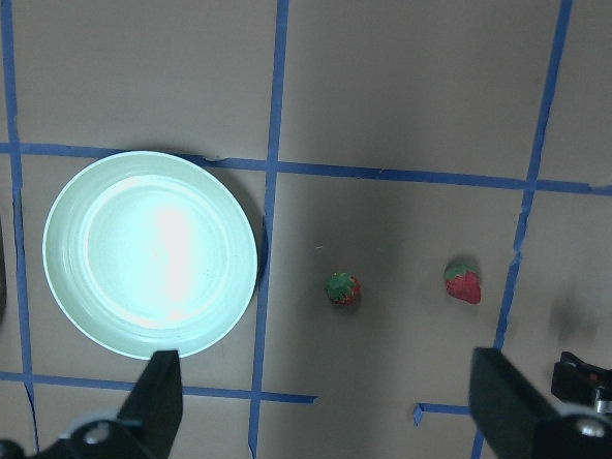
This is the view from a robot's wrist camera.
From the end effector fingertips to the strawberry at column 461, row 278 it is 31 centimeters.
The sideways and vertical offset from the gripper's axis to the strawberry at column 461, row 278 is 14 centimeters to the right and 5 centimeters down.
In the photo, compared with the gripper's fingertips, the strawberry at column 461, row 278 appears higher.
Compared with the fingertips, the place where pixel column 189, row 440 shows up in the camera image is lower.
